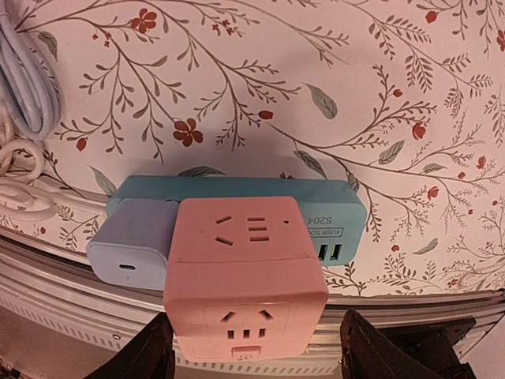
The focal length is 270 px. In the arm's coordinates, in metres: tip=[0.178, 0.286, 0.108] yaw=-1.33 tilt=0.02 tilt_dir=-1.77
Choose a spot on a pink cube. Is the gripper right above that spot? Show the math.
Pink cube: pixel (245, 268)
Spot straight below the gripper: (256, 326)
Offset right in the picture ~ -0.003 m
Offset up in the picture ~ 0.020 m
Picture right, in the arm's axes = (cos(yaw), sin(yaw)) = (cos(-1.33), sin(-1.33)) = (0.238, -0.971)
Picture up, in the arm's axes = (-sin(yaw), cos(yaw)) = (0.971, 0.238)
Move = offset right * picture right + offset up * picture up = -0.003 * (0.238, -0.971) + 0.020 * (0.971, 0.238) = (0.019, 0.008) m
Goal = tip + move = (0.178, 0.286) + (0.019, 0.008) = (0.197, 0.294) m
Distance to move = sqrt(0.019**2 + 0.008**2) = 0.021 m
Lined up (within 0.02 m)? 0.021 >= 0.02, so no
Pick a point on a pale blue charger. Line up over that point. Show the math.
Pale blue charger: pixel (130, 245)
Spot straight below the gripper: (256, 326)
Offset right in the picture ~ -0.054 m
Offset up in the picture ~ 0.020 m
Picture right, in the arm's axes = (cos(yaw), sin(yaw)) = (cos(-1.33), sin(-1.33)) = (0.238, -0.971)
Picture up, in the arm's axes = (-sin(yaw), cos(yaw)) = (0.971, 0.238)
Move = offset right * picture right + offset up * picture up = -0.054 * (0.238, -0.971) + 0.020 * (0.971, 0.238) = (0.007, 0.057) m
Goal = tip + move = (0.178, 0.286) + (0.007, 0.057) = (0.185, 0.343) m
Distance to move = sqrt(0.007**2 + 0.057**2) = 0.057 m
Lined up before the move (within 0.02 m)? 0.057 >= 0.02, so no
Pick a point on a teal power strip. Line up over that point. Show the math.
Teal power strip: pixel (316, 201)
Spot straight below the gripper: (256, 326)
Offset right in the picture ~ 0.036 m
Offset up in the picture ~ 0.017 m
Picture right, in the arm's axes = (cos(yaw), sin(yaw)) = (cos(-1.33), sin(-1.33)) = (0.238, -0.971)
Picture up, in the arm's axes = (-sin(yaw), cos(yaw)) = (0.971, 0.238)
Move = offset right * picture right + offset up * picture up = 0.036 * (0.238, -0.971) + 0.017 * (0.971, 0.238) = (0.025, -0.031) m
Goal = tip + move = (0.178, 0.286) + (0.025, -0.031) = (0.203, 0.255) m
Distance to move = sqrt(0.025**2 + (-0.031)**2) = 0.040 m
Lined up before the move (within 0.02 m)? 0.040 >= 0.02, so no
